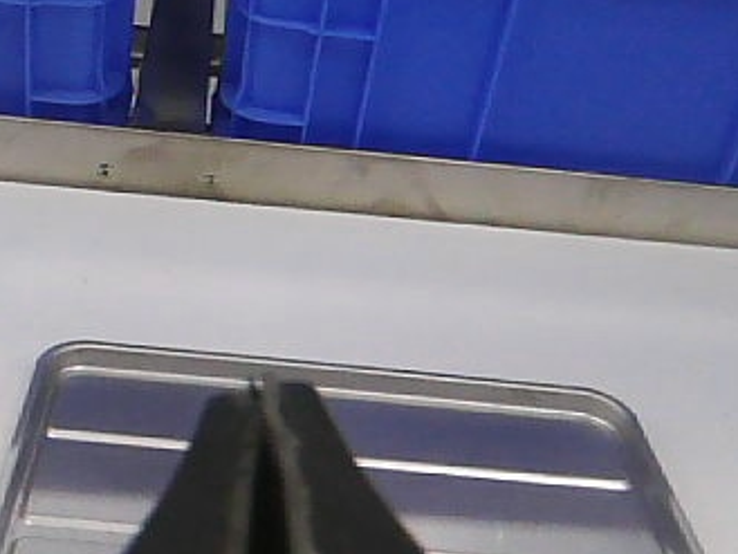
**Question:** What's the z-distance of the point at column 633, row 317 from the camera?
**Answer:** 21.7 inches

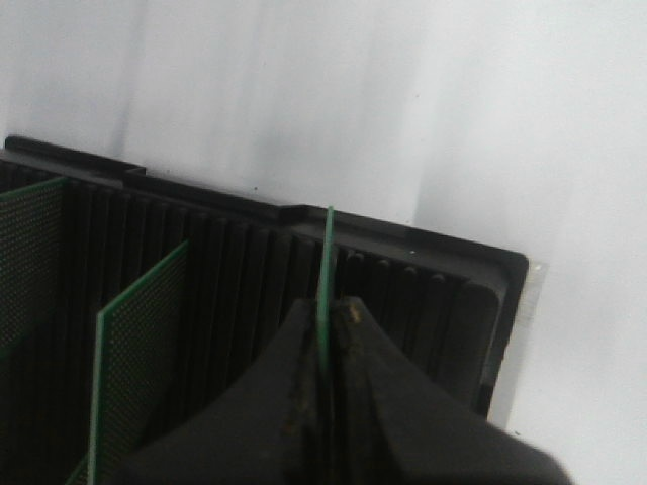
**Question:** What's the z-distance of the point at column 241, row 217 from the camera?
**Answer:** 7.5 inches

